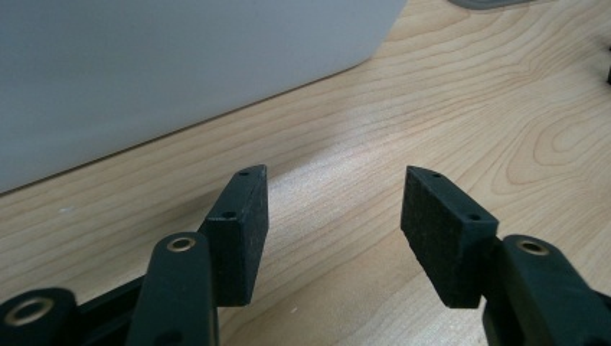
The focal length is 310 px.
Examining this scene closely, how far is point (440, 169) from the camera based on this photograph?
158 millimetres

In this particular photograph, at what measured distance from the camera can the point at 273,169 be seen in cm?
13.5

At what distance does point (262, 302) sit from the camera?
10.9 centimetres

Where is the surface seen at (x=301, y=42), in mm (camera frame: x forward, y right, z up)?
(127, -1, 53)

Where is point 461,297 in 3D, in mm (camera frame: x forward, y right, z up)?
(74, 38, -30)

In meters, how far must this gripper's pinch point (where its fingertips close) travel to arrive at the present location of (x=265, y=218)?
0.026

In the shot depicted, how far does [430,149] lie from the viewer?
0.537 feet

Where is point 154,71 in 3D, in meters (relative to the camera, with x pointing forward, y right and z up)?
(0.095, -0.046, 0.031)

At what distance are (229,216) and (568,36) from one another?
342mm

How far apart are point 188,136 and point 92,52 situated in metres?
0.058

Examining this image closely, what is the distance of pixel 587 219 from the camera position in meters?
0.167

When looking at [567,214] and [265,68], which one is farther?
[567,214]

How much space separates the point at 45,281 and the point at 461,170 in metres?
0.179

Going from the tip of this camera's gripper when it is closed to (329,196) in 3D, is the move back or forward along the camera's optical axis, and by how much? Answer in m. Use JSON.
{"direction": "forward", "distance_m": 0.023}

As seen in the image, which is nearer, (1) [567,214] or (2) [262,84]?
(2) [262,84]

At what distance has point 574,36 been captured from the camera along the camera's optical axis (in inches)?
10.74

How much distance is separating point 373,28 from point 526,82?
140 mm

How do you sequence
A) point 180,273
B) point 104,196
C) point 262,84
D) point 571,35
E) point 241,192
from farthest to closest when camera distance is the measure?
point 571,35, point 262,84, point 104,196, point 241,192, point 180,273

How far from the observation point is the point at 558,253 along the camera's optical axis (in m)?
0.063

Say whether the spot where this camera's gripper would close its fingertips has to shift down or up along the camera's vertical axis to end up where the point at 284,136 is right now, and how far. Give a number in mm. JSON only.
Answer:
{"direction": "up", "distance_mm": 24}

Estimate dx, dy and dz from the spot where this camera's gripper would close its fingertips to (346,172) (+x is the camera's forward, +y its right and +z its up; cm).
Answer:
(3.1, 0.9, 0.7)

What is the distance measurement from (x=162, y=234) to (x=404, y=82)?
152 millimetres

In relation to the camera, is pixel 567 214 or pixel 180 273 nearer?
pixel 180 273

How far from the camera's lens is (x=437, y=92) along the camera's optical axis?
0.188 metres

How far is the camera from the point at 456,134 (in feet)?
0.571

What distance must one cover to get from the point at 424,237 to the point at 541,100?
0.192 metres

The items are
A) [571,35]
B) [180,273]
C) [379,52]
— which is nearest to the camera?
[180,273]
